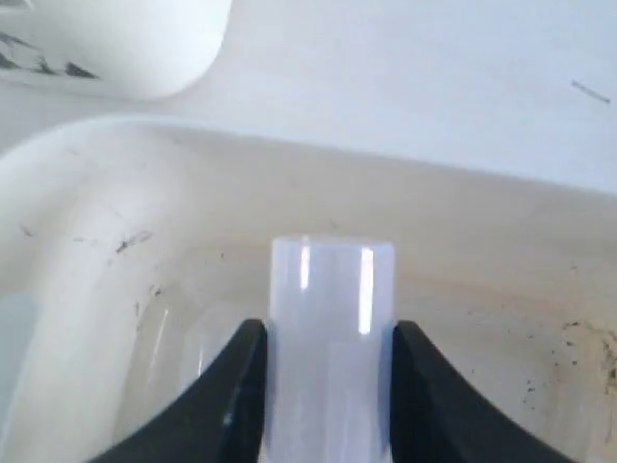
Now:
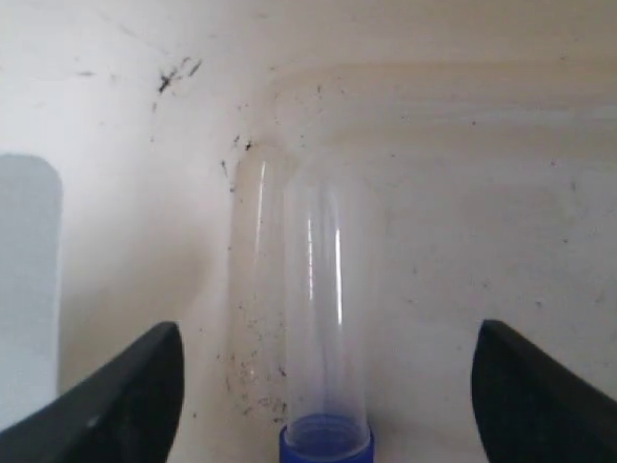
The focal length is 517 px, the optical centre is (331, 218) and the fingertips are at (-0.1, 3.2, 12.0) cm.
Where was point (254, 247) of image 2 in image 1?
[146, 378]
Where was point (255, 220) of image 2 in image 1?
[151, 356]
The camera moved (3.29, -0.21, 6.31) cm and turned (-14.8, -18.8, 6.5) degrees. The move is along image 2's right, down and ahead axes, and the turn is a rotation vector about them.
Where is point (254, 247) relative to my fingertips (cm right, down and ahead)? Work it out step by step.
In image 1: (146, 378)
Lens distortion: small
Without the rotation = (146, 378) rotated by (14.8, 18.8, -6.5) degrees = (337, 243)
Shift in x = 337 - 254 = 83 px
Pixels from centre = 337 - 331 = 6 px
Depth = (focal length × move right - pixels from centre × move ahead) / shift = (517 × 3.29 - 6 × 6.31) / 83 = (1700.93 - 37.86) / 83 = 1663.07 / 83 = 20.0 cm
Right of the camera = (x - centre x) × depth / focal length = (254 - 331) × 20.0 / 517 = -3.0 cm
Down from the camera = (y - centre y) × depth / focal length = (247 - 218) × 20.0 / 517 = 1.1 cm
From the fingertips = (right, down, depth) - fingertips = (-3.0, 1.1, 20.0) - (-0.1, 3.2, 12.0) = (-2.9, -2.1, 8.0) cm
Between the fingers? no
